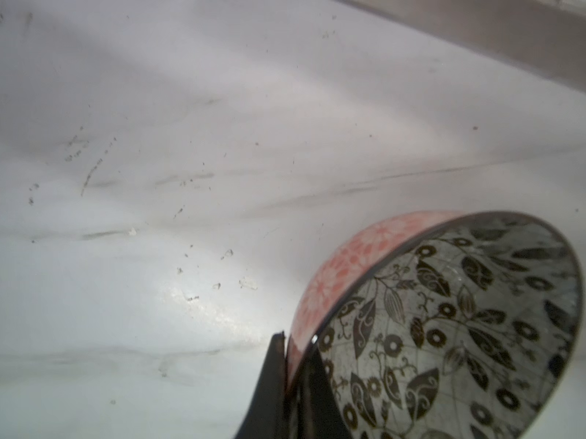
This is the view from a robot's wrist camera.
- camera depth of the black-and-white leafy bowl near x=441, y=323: 132 mm
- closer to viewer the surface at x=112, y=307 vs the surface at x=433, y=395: The surface at x=433, y=395
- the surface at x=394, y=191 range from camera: 171 mm
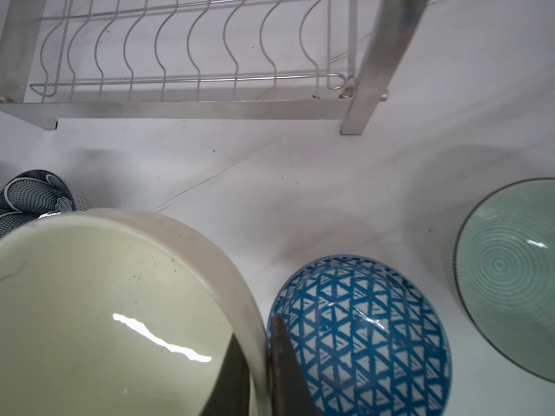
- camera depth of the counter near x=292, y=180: 238 mm
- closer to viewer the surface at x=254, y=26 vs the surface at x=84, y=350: The surface at x=84, y=350
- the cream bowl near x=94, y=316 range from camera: 106 mm
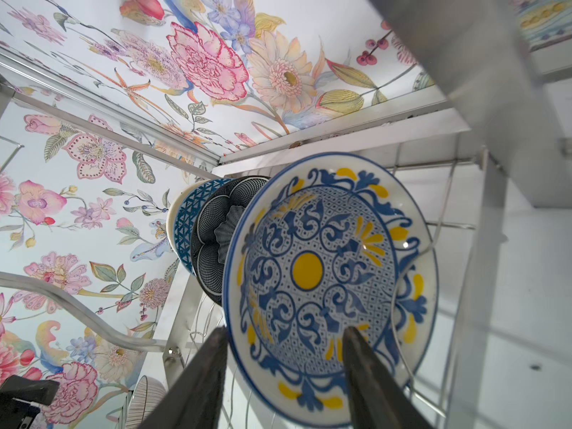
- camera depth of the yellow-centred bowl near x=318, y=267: 142 mm
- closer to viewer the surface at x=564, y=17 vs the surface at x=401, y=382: The surface at x=401, y=382
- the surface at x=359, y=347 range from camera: 81 mm
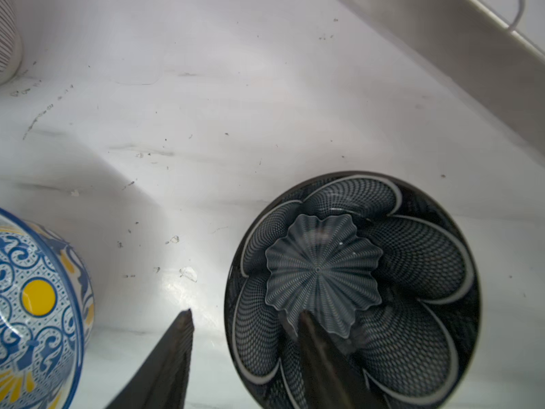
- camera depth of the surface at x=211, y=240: 156 mm
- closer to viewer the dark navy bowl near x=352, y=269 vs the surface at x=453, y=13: The surface at x=453, y=13
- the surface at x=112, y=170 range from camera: 141 mm
